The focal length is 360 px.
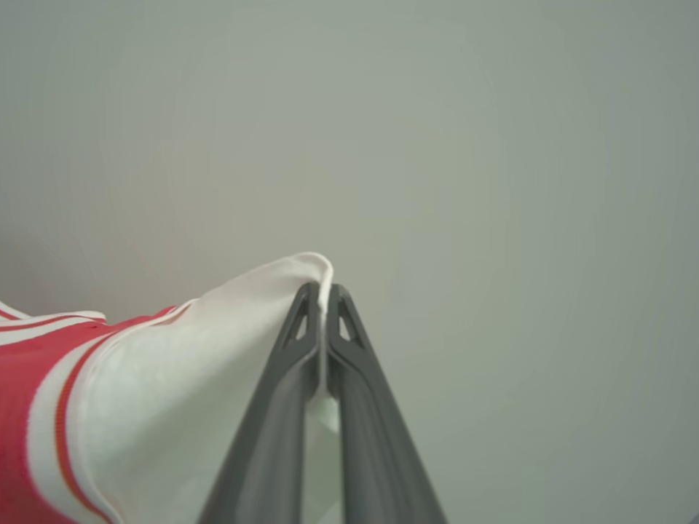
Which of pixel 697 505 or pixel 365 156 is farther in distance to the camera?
pixel 697 505

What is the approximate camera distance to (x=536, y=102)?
0.305 m

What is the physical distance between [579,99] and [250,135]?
0.276 m

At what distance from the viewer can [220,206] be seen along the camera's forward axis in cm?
33.8

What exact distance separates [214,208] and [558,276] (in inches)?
12.65

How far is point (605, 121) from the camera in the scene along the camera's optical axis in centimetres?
30.8

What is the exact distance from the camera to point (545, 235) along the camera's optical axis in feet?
1.063

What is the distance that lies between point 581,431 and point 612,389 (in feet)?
0.171

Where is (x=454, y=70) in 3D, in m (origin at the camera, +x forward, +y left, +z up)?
(0.299, -0.085, 0.156)

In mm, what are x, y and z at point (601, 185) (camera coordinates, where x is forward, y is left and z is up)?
(317, -210, 64)

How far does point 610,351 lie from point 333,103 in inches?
13.11

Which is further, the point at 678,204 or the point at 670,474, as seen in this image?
the point at 670,474

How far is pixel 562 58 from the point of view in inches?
11.76

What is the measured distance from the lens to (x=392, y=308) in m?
0.349

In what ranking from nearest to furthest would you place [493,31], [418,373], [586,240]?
[493,31], [586,240], [418,373]

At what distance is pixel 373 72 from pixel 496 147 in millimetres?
120

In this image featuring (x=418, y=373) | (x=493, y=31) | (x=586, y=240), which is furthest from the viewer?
(x=418, y=373)

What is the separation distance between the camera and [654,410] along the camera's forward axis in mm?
360

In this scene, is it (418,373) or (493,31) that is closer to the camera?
(493,31)

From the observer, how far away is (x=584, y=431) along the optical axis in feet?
1.202

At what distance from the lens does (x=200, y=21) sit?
11.66 inches

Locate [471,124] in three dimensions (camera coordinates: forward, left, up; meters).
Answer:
(0.308, -0.101, 0.115)

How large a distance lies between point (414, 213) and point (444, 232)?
1.23 inches
